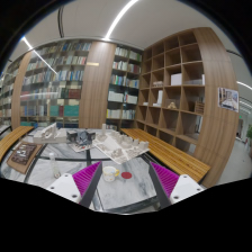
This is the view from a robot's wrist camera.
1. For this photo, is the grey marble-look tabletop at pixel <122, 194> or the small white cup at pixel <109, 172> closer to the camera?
The grey marble-look tabletop, by the look of it.
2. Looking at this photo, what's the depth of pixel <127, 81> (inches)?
That's 108.6 in.
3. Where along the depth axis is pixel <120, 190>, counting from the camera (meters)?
0.569 m.
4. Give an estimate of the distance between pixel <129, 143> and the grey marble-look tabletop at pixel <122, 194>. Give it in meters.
~0.841 m
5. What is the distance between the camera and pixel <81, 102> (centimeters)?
Depth: 238.8 cm.
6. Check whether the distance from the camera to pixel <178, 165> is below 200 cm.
Yes.
